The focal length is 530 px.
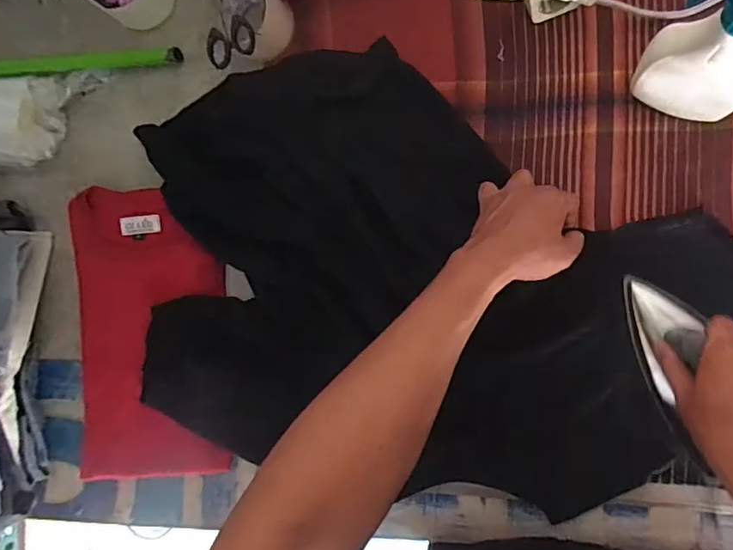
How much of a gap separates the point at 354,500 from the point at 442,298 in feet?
0.514

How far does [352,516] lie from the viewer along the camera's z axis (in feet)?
1.177

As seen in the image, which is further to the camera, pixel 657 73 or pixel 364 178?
pixel 364 178

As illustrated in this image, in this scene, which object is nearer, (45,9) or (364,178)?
(364,178)

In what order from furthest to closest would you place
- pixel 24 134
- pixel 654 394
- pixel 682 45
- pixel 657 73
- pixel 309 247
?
1. pixel 24 134
2. pixel 309 247
3. pixel 654 394
4. pixel 657 73
5. pixel 682 45

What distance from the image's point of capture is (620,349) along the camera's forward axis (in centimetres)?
51.9

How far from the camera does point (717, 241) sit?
491mm

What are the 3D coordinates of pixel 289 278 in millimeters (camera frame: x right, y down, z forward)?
(-79, 2, 599)

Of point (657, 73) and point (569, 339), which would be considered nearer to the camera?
point (657, 73)

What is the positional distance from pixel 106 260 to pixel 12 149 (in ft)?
0.567

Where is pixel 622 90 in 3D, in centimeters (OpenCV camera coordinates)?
(27.4, -19.6, 51.4)

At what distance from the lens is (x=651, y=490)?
51.5 centimetres

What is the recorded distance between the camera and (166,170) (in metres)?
0.640

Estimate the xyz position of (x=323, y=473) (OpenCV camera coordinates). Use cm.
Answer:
(-2.4, 12.4, 35.5)

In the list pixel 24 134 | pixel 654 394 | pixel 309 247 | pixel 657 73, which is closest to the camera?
pixel 657 73

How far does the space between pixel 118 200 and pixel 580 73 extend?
1.860 feet

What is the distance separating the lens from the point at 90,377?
683 millimetres

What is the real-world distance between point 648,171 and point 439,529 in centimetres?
43.9

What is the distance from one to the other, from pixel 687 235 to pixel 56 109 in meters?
0.762

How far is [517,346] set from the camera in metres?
0.546

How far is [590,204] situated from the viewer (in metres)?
0.526

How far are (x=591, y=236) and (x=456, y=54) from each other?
0.826 feet

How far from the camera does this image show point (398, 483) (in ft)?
1.268
